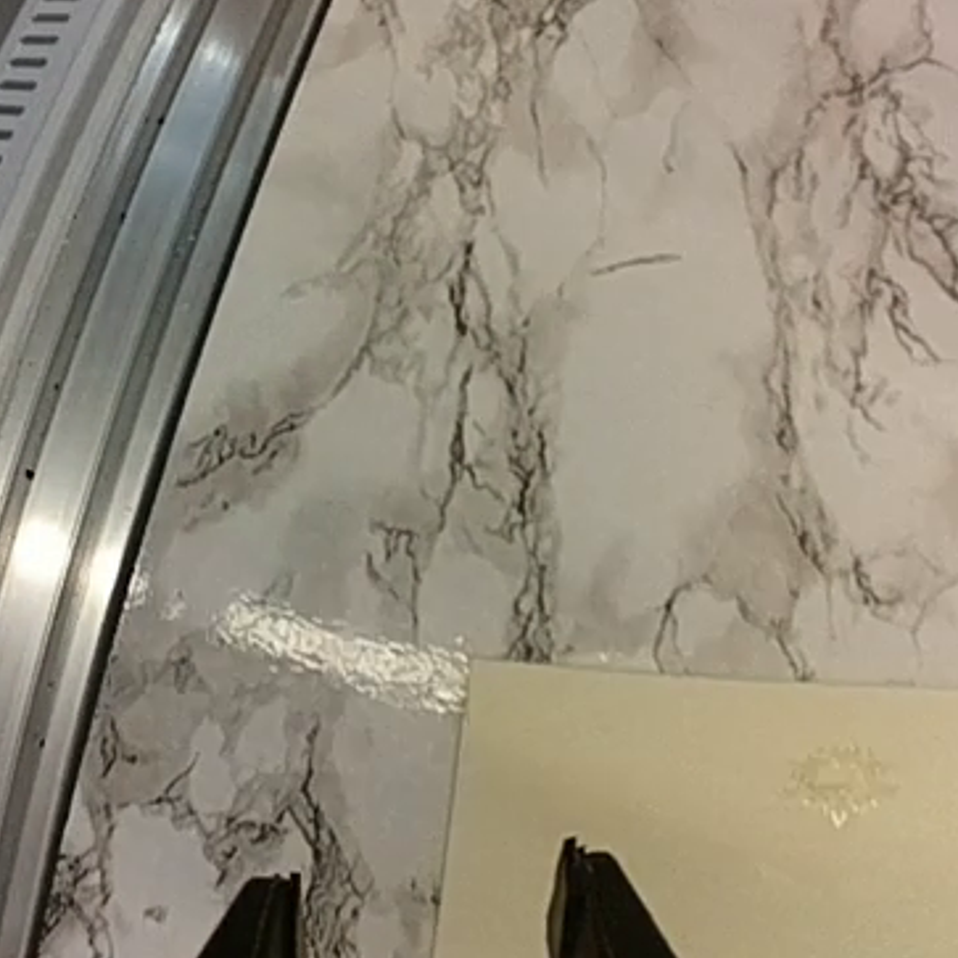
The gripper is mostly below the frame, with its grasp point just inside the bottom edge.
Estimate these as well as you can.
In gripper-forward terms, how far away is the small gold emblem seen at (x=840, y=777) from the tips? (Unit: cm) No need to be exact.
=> 10 cm
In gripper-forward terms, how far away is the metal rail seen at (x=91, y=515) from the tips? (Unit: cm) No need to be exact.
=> 17 cm
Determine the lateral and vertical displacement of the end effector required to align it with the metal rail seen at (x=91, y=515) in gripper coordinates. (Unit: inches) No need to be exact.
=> left by 4 in, down by 2 in
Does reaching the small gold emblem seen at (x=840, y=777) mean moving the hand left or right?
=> right
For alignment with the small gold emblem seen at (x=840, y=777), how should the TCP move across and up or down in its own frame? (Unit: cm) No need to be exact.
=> right by 12 cm, down by 9 cm
